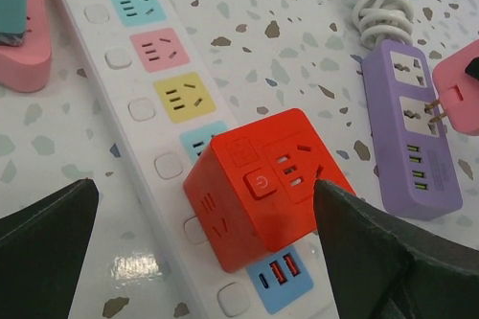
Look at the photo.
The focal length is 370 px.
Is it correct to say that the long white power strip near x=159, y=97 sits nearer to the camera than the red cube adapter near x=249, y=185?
no
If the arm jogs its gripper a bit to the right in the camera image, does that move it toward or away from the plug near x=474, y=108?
toward
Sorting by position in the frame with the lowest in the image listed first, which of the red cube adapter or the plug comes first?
the red cube adapter
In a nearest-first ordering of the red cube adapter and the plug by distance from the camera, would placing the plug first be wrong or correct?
wrong
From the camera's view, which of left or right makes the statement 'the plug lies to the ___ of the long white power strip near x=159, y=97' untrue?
left
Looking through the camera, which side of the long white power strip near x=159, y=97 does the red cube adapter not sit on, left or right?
left
